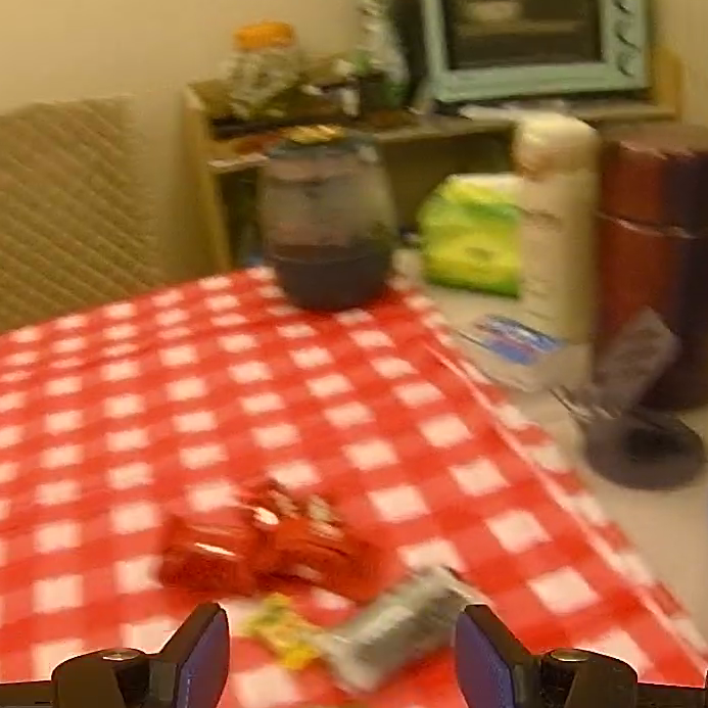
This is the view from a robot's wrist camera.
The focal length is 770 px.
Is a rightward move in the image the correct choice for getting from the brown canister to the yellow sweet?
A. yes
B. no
B. no
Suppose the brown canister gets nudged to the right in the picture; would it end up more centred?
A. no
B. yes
A. no
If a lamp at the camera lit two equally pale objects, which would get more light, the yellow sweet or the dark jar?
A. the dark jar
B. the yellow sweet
B. the yellow sweet
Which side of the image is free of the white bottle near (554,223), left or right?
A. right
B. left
B. left
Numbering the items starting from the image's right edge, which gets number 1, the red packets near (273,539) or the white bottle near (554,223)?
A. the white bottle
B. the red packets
A. the white bottle
